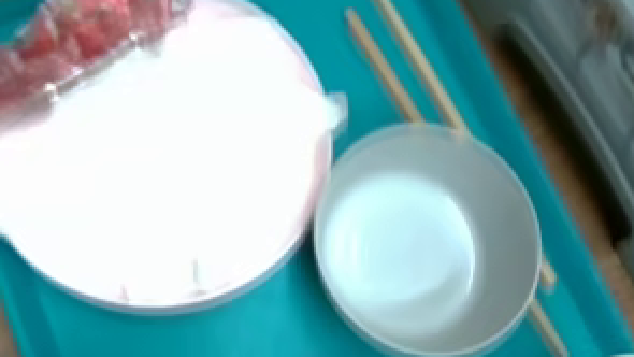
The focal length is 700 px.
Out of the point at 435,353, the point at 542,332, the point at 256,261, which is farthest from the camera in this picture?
the point at 542,332

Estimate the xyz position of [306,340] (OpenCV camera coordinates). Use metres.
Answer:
(-0.006, 0.087, 0.373)

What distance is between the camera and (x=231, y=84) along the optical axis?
15.92 inches

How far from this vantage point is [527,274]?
0.366 m

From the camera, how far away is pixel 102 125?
1.268 feet

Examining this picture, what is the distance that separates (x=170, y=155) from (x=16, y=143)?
81mm

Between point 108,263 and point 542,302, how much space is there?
0.244 metres

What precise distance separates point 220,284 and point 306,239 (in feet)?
0.183

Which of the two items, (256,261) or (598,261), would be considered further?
(598,261)

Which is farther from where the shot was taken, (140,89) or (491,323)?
(140,89)

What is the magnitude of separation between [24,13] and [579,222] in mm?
349

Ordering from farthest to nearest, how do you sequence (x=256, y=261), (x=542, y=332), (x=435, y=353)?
(x=542, y=332)
(x=256, y=261)
(x=435, y=353)

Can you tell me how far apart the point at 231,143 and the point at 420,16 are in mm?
151

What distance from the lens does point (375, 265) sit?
1.271 ft

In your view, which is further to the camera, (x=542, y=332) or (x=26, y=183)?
(x=542, y=332)

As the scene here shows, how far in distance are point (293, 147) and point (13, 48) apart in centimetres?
15.5

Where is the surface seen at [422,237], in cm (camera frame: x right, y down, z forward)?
(5.9, 3.4, 39.8)

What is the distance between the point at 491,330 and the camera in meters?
0.360

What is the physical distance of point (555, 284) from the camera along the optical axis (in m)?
0.408

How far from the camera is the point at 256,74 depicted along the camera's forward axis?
1.330 ft

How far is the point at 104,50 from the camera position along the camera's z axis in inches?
14.59

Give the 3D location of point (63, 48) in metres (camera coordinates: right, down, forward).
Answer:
(-0.132, -0.067, 0.362)

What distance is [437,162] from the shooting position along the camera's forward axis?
0.387 meters
